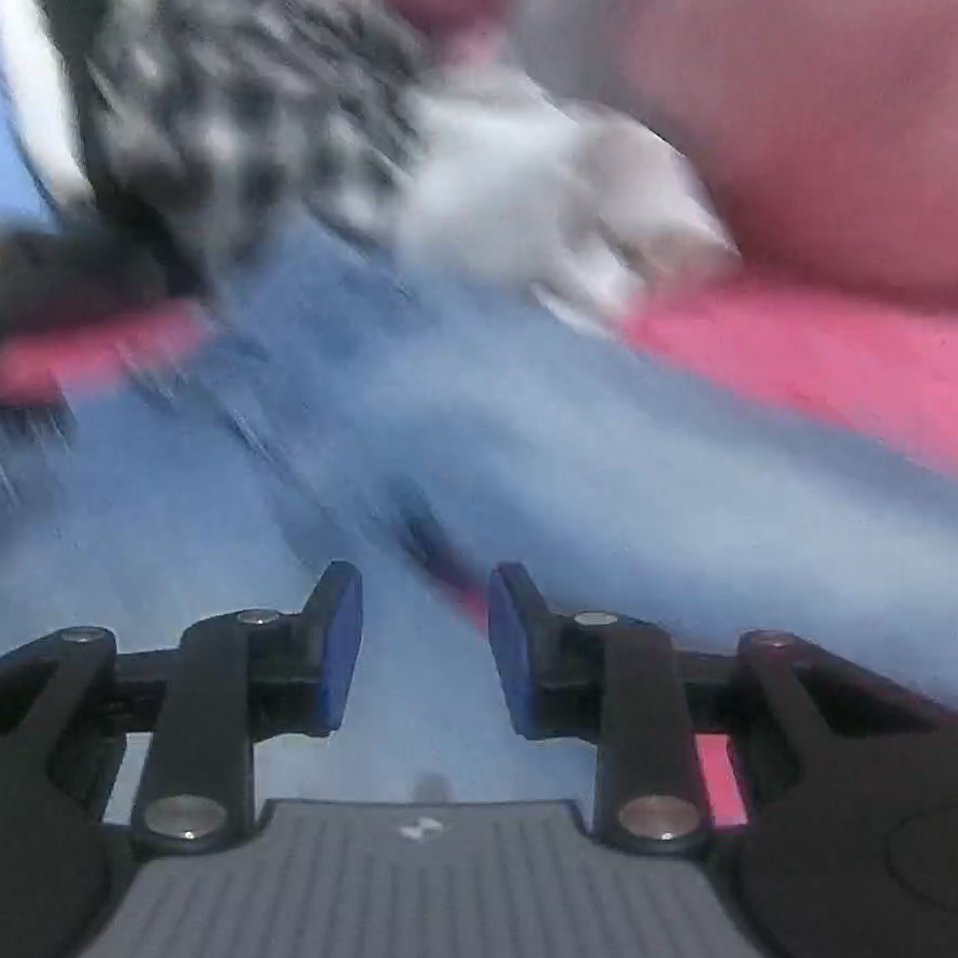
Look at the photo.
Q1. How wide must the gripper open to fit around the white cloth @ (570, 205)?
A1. About 11.8 centimetres.

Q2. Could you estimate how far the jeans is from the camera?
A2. About 35.9 centimetres.

